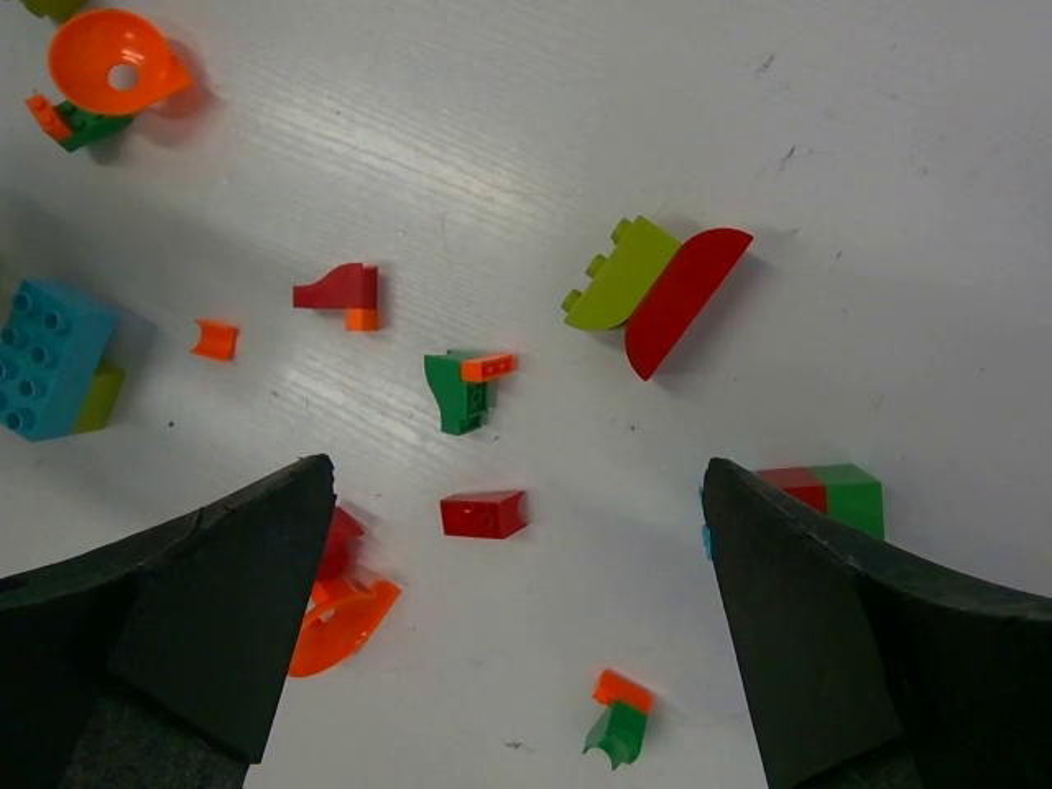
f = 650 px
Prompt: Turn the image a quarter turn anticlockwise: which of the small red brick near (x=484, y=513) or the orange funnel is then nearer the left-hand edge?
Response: The orange funnel

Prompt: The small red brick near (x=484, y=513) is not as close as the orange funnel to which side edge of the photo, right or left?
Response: Left

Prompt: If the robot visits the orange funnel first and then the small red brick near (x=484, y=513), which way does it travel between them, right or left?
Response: Right

